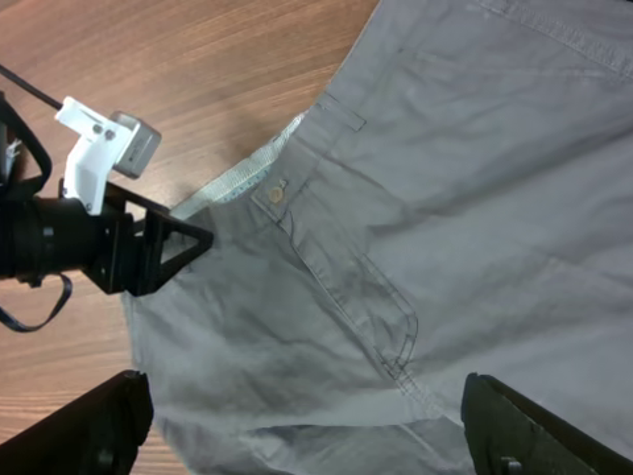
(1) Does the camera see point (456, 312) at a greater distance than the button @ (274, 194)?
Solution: nope
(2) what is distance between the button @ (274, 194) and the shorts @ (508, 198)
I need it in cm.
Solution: 20
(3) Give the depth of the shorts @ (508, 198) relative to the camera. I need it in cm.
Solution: 33
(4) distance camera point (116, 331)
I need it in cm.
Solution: 44
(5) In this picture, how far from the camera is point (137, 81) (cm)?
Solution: 46
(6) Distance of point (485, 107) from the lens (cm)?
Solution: 34
